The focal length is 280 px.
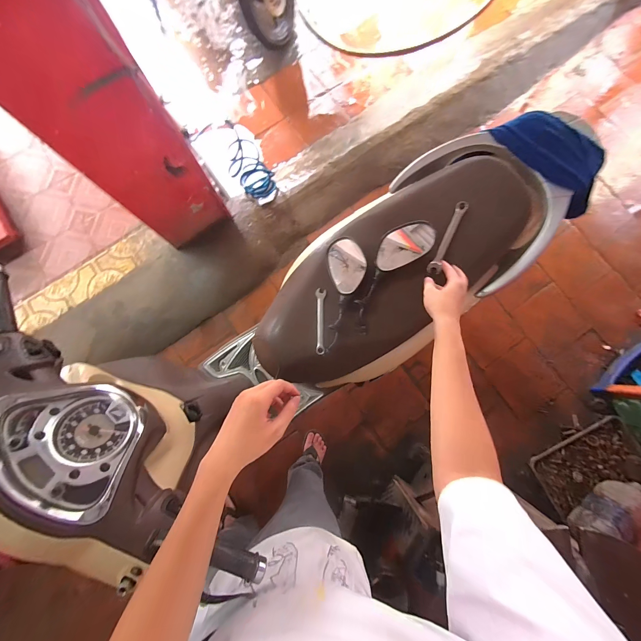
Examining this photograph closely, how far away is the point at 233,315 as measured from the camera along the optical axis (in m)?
1.514

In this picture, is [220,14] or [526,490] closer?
[526,490]

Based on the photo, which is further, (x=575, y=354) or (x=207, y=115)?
(x=207, y=115)

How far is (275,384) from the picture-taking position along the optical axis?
1.329 feet

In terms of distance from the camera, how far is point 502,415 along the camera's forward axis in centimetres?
132.4

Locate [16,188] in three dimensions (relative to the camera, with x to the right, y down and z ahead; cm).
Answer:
(-155.1, -67.4, 143.9)

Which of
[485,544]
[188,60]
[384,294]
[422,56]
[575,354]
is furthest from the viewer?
[422,56]

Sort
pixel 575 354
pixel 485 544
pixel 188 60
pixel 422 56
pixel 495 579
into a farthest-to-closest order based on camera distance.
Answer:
pixel 422 56 → pixel 188 60 → pixel 575 354 → pixel 485 544 → pixel 495 579

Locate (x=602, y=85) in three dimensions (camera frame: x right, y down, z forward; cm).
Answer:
(168.1, -140.1, 167.9)

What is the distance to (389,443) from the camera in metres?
1.321

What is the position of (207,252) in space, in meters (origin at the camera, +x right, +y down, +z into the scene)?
(-0.584, -0.354, 1.461)

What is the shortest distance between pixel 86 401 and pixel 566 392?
1.795 meters

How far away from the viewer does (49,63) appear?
0.649 metres

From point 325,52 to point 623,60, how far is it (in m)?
1.763

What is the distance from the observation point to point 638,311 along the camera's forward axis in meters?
1.422

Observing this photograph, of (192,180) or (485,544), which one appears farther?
(192,180)

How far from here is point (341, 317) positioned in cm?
65.5

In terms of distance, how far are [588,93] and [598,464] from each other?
208.1 centimetres

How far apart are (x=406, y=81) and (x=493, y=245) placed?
1.698 m

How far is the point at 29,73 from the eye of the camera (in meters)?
0.642

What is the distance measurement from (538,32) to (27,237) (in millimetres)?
3057

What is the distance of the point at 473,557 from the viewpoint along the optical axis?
289 millimetres

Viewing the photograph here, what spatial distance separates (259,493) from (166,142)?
4.739 feet
